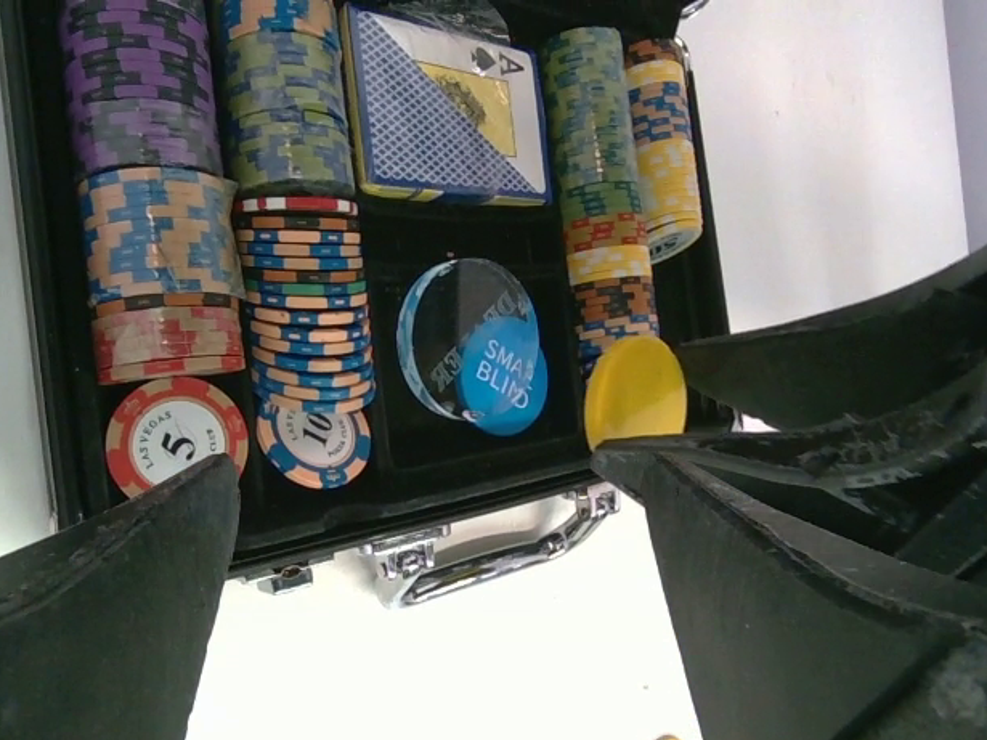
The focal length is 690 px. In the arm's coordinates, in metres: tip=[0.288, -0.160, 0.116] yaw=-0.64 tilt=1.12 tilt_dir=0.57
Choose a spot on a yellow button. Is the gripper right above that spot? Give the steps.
Yellow button: at (636, 389)
Spot straight below the gripper: (294, 471)
Offset right in the picture ≈ 0.098 m
Offset up in the picture ≈ 0.026 m
Picture right, in the arm's axes = (cos(yaw), sin(yaw)) = (cos(-0.64), sin(-0.64)) = (0.802, -0.597)
Picture up, in the arm's axes = (-sin(yaw), cos(yaw)) = (0.597, 0.802)
Move = offset right × picture right + offset up × picture up = 0.098 × (0.802, -0.597) + 0.026 × (0.597, 0.802) = (0.094, -0.038) m
New position = tip + move = (0.288, -0.160) + (0.094, -0.038) = (0.382, -0.198) m
Distance to move = √(0.094² + (-0.038)²) = 0.101 m
Lined up (within 0.02 m)? 0.101 ≥ 0.02, so no
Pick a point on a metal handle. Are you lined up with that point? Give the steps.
Metal handle: at (413, 581)
Spot straight below the gripper: (294, 471)
Offset right in the picture ≈ 0.048 m
Offset up in the picture ≈ -0.039 m
Picture right, in the arm's axes = (cos(yaw), sin(yaw)) = (cos(-0.64), sin(-0.64)) = (0.802, -0.597)
Picture up, in the arm's axes = (-sin(yaw), cos(yaw)) = (0.597, 0.802)
Move = offset right × picture right + offset up × picture up = 0.048 × (0.802, -0.597) + (-0.039) × (0.597, 0.802) = (0.015, -0.060) m
New position = tip + move = (0.288, -0.160) + (0.015, -0.060) = (0.303, -0.220) m
Distance to move = √(0.015² + (-0.060)²) = 0.062 m
Lined up (within 0.02 m)? 0.062 ≥ 0.02, so no
